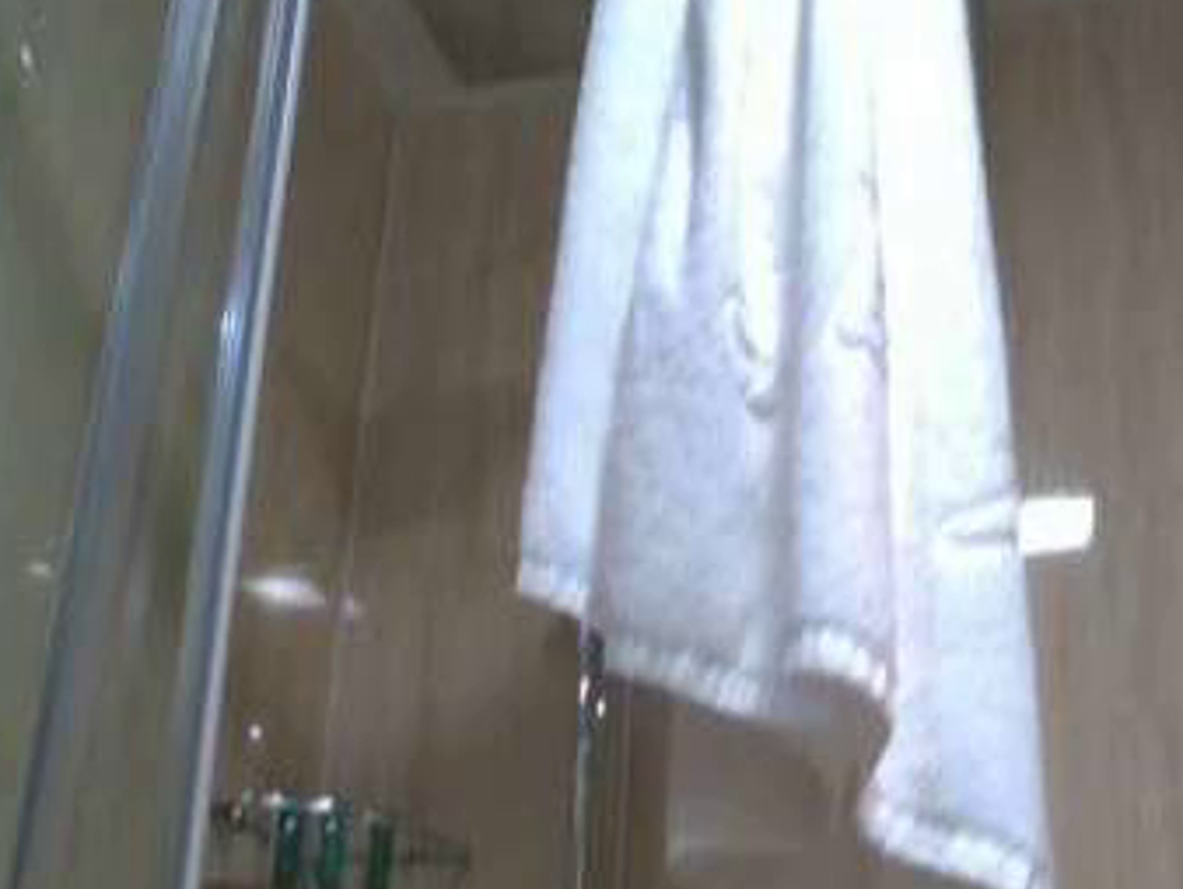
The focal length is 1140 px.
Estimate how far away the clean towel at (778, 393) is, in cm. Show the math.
Actual size ≈ 26.2 cm
Opposite edges: (535, 416), (1006, 372)
Apparent size = sqrt((1006 - 535)^2 + (416 - 372)^2) = 473 px
Distance from the camera = focal length * actual size / apparent size = 1140 * 26.2 / 473 = 63.1 cm
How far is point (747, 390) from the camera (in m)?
0.599
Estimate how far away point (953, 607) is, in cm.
56.2
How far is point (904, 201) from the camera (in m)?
0.623
